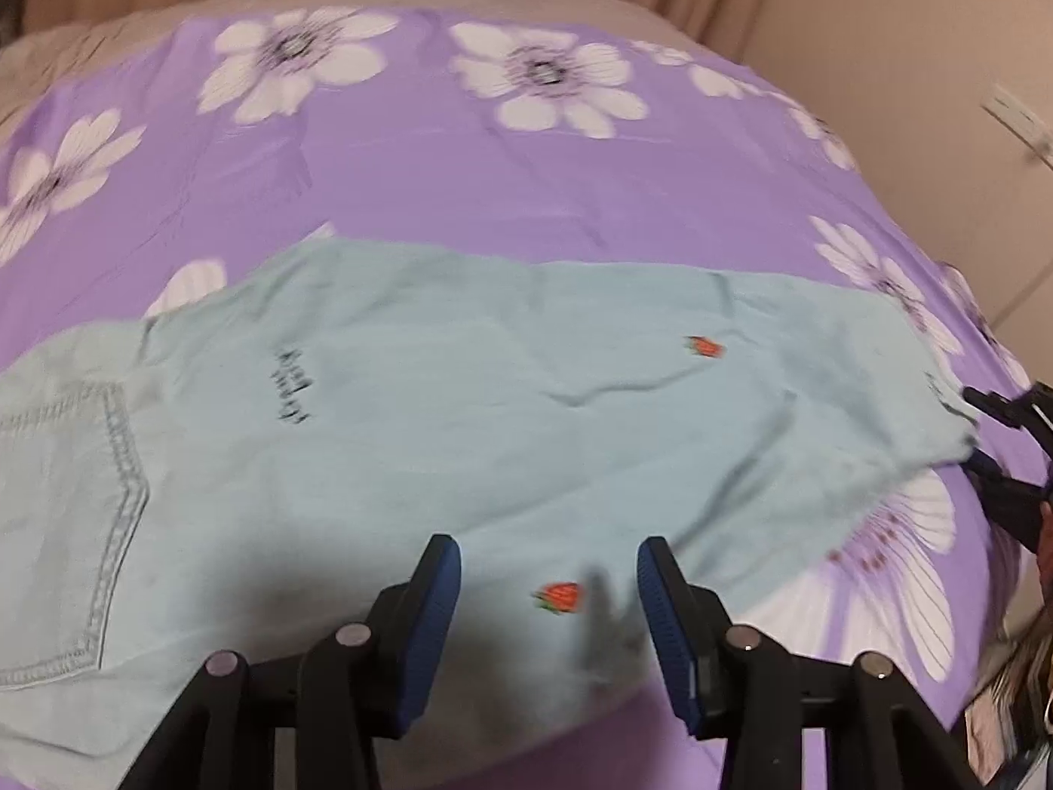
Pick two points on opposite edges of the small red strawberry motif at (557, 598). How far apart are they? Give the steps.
True span ≈ 1.5 cm
Endpoints: (536, 600), (582, 597)
Apparent span = √((582 − 536)² + (600 − 597)²) = 46 px
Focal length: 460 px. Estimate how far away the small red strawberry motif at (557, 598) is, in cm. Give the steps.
Distance from the camera = focal length × true span ÷ apparent span = 460 × 1.5 ÷ 46 = 15.0 cm
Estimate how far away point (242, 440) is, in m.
0.142
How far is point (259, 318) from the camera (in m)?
0.174
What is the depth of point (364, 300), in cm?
18.8
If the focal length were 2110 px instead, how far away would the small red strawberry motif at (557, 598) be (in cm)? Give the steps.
Distance from the camera = focal length × true span ÷ apparent span = 2110 × 1.5 ÷ 46 = 68.8 cm
